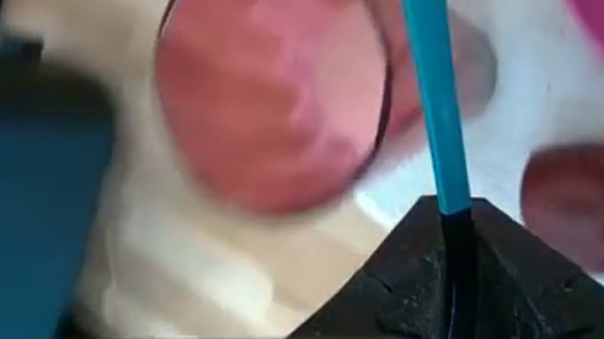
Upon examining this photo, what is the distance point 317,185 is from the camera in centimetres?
17.8

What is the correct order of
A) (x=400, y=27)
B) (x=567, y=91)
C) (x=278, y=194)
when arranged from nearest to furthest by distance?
(x=400, y=27), (x=278, y=194), (x=567, y=91)

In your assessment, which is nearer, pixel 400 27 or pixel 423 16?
pixel 423 16

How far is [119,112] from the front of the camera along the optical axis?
460 millimetres

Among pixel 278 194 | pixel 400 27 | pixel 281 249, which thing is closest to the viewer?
pixel 400 27

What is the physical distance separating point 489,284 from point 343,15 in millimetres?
106

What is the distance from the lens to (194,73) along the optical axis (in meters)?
0.209

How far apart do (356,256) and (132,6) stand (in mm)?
245

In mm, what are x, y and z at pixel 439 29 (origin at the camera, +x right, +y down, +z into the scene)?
(19, -19, 76)

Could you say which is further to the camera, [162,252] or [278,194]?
[162,252]

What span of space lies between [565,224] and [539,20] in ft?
0.359

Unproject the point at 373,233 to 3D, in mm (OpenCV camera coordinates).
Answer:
(45, 39, 352)

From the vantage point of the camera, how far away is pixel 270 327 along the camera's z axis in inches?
16.13

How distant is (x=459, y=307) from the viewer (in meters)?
0.094

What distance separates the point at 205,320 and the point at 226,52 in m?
0.286

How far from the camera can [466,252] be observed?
0.090 metres

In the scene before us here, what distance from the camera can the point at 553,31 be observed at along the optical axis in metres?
0.271

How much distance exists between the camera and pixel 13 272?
1.393 ft

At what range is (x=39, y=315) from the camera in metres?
0.457

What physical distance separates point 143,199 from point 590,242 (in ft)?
1.092

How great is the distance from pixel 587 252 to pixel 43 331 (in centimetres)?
39.3

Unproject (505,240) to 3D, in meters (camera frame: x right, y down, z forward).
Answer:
(0.030, 0.011, 0.082)

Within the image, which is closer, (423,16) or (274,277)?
(423,16)
